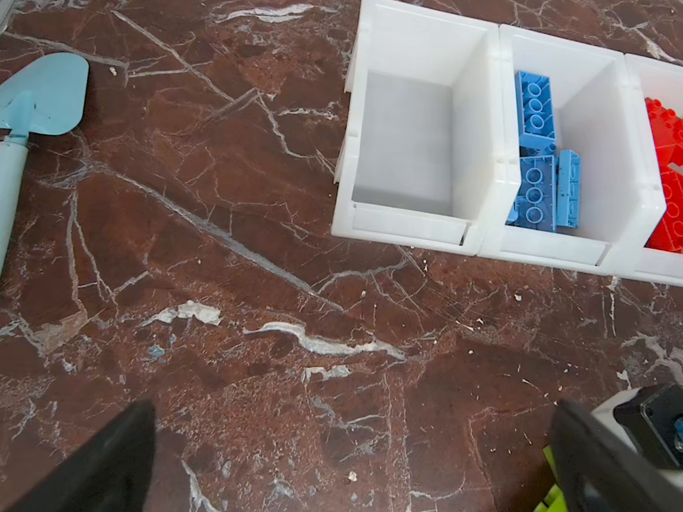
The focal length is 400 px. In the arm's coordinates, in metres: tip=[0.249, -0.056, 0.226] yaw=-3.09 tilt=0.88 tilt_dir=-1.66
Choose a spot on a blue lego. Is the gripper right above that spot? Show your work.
Blue lego: pixel (534, 92)
Going straight down, the gripper lands at: (295, 395)
Gap right in the picture ≈ 0.206 m
Gap up in the picture ≈ 0.240 m
Picture right, in the arm's axes = (cos(yaw), sin(yaw)) = (cos(-3.09), sin(-3.09)) = (-0.999, -0.052)
Picture up, in the arm's axes = (-sin(yaw), cos(yaw)) = (0.052, -0.999)
Move = gap right * picture right + gap up * picture up = 0.206 * (-0.999, -0.052) + 0.240 * (0.052, -0.999) = (-0.193, -0.250) m
New position = tip + move = (0.249, -0.056) + (-0.193, -0.250) = (0.056, -0.306) m
Distance to move = sqrt((-0.193)^2 + (-0.250)^2) = 0.316 m
Lined up (within 0.02 m)? 0.316 >= 0.02, so no
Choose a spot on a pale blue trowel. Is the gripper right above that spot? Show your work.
Pale blue trowel: pixel (36, 102)
Going straight down, the gripper lands at: (295, 395)
Gap right in the picture ≈ -0.207 m
Gap up in the picture ≈ 0.192 m
Picture right, in the arm's axes = (cos(yaw), sin(yaw)) = (cos(-3.09), sin(-3.09)) = (-0.999, -0.052)
Picture up, in the arm's axes = (-sin(yaw), cos(yaw)) = (0.052, -0.999)
Move = gap right * picture right + gap up * picture up = -0.207 * (-0.999, -0.052) + 0.192 * (0.052, -0.999) = (0.217, -0.181) m
New position = tip + move = (0.249, -0.056) + (0.217, -0.181) = (0.466, -0.237) m
Distance to move = sqrt(0.217^2 + (-0.181)^2) = 0.283 m
Lined up (within 0.02 m)? 0.283 >= 0.02, so no
